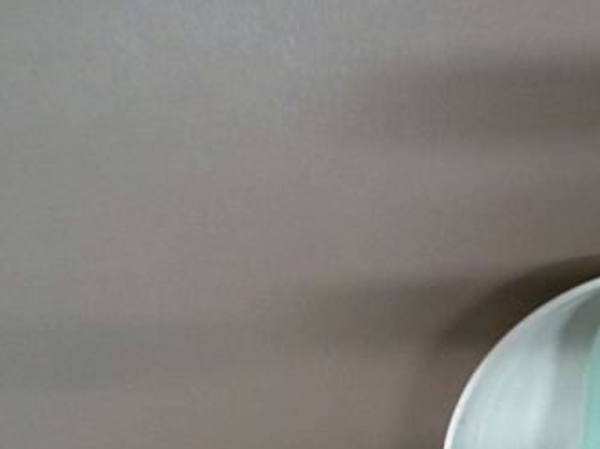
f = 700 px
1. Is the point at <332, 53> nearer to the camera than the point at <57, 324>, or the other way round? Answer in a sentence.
That would be the point at <332, 53>.
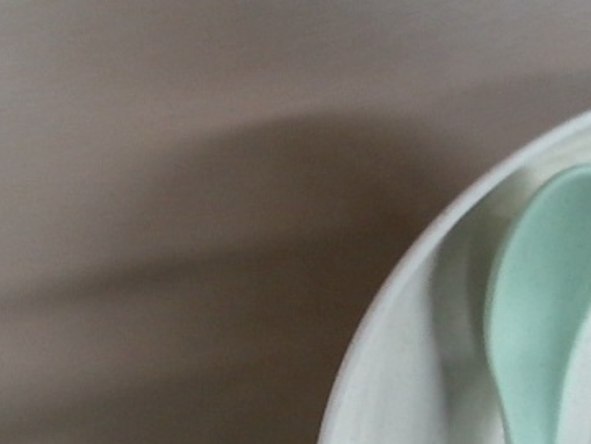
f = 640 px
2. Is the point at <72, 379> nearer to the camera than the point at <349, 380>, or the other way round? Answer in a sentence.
That would be the point at <349, 380>.
